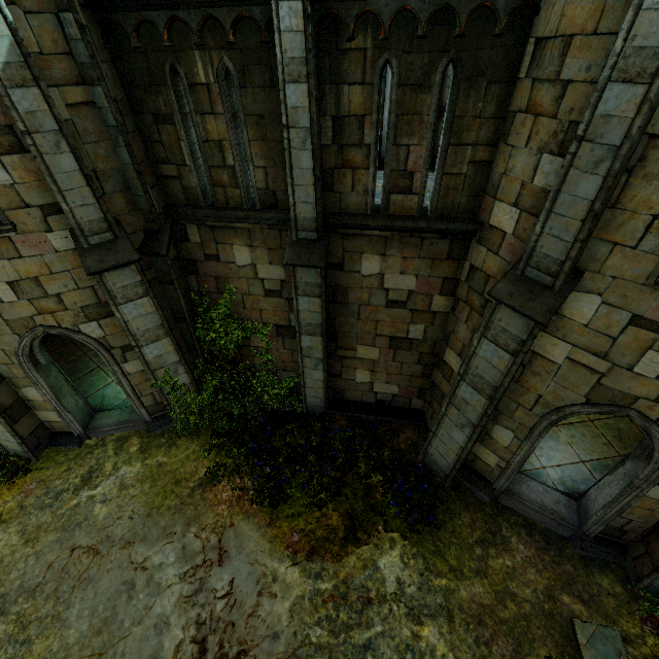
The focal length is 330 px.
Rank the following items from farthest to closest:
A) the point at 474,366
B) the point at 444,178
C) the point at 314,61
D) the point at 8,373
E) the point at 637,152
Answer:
the point at 8,373, the point at 474,366, the point at 444,178, the point at 314,61, the point at 637,152

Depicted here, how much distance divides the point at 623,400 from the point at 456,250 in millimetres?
3847

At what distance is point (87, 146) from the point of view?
6090 mm

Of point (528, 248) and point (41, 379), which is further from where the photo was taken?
point (41, 379)

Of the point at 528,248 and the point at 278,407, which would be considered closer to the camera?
the point at 528,248

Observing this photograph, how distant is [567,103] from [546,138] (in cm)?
46

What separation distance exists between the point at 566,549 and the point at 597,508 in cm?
142

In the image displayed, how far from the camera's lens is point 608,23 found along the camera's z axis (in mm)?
3811

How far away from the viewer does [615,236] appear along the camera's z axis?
453 cm

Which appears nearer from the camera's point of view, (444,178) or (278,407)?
(444,178)

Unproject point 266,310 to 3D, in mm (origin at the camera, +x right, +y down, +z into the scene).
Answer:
(-1677, -505, 8727)

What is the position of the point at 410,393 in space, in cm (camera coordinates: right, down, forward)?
(235, 187, 956)

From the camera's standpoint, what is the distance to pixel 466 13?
4.61m

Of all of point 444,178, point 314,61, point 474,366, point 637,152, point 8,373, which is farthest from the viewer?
point 8,373

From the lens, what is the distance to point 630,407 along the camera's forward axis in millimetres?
5410

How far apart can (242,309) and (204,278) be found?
4.03ft

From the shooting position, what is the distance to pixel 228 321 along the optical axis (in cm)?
895

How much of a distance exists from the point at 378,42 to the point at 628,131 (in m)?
3.63

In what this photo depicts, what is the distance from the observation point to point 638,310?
4711 mm

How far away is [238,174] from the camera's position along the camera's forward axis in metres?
6.71

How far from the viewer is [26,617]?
6691 millimetres

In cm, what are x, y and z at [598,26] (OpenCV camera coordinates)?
(319, -359, 390)

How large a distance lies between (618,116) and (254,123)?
5.39 metres
